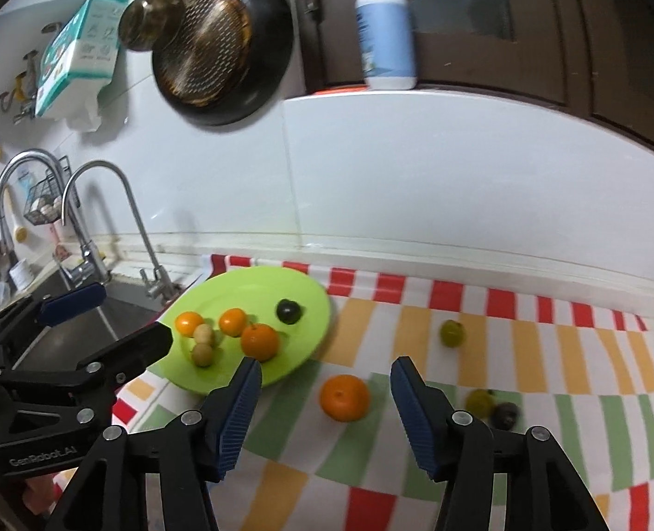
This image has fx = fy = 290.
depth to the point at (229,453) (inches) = 2.6
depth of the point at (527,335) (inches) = 10.4
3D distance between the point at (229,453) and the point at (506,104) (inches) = 13.8
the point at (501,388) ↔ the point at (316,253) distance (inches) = 11.1
